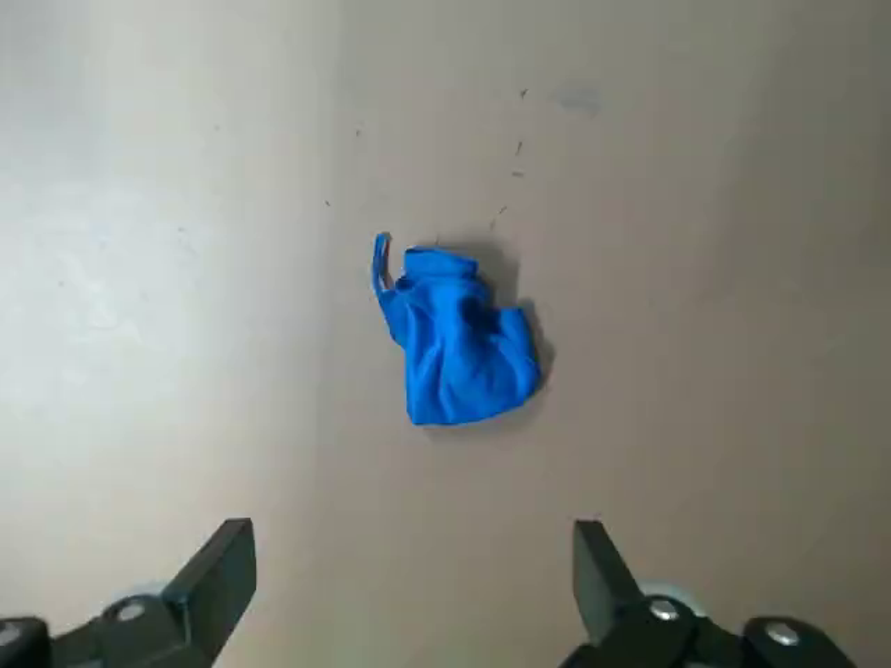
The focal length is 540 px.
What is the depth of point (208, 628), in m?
0.112
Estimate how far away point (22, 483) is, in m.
0.477
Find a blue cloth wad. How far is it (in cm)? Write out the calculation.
Position in the image: (458, 355)
Opposite edges: (434, 246), (483, 419)
Size in pixels = √((483 - 434)² + (419 - 246)²) = 180 px
Physical size ≈ 14.2 cm
Distance from the camera = focal length · physical size / size in pixels = 540 · 14.2 / 180 = 42.6 cm
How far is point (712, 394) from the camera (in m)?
0.457
